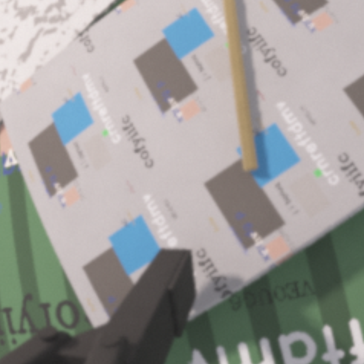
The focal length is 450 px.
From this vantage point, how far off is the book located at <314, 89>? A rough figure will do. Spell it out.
fourteen centimetres
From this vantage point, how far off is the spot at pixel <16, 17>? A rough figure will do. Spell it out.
twenty-one centimetres
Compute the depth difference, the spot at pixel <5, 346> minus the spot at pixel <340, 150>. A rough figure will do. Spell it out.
six centimetres
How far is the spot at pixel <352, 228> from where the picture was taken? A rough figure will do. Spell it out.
fifteen centimetres
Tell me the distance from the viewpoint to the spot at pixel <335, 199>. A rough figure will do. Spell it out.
fourteen centimetres
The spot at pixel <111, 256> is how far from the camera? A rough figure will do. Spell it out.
sixteen centimetres
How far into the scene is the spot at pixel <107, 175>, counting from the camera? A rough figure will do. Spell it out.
seventeen centimetres
